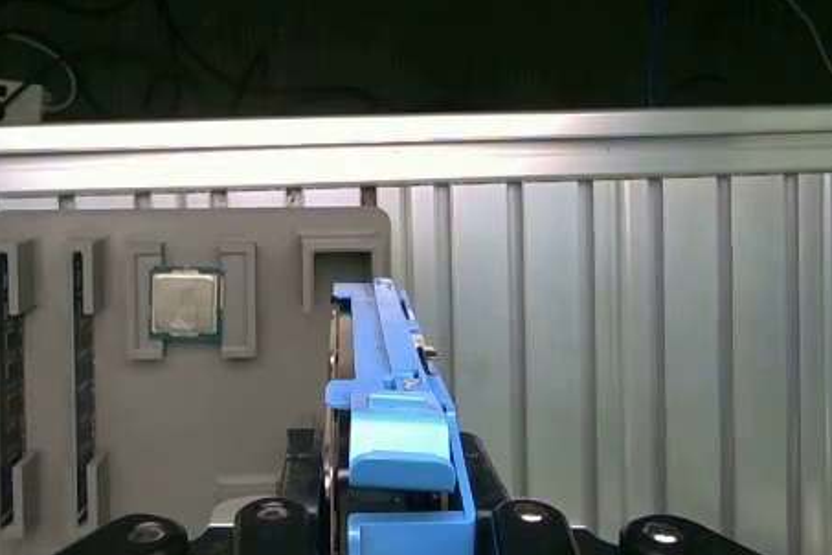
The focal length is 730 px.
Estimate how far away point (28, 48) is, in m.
1.19
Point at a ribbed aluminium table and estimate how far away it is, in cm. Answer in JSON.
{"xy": [678, 339], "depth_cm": 40.6}
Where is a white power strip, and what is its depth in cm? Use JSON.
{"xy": [22, 100], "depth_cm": 119.0}
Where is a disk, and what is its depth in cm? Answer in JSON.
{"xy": [390, 421], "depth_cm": 12.4}
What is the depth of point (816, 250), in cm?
41.1
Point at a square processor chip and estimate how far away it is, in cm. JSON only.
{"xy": [186, 305], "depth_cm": 36.7}
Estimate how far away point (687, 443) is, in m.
0.41
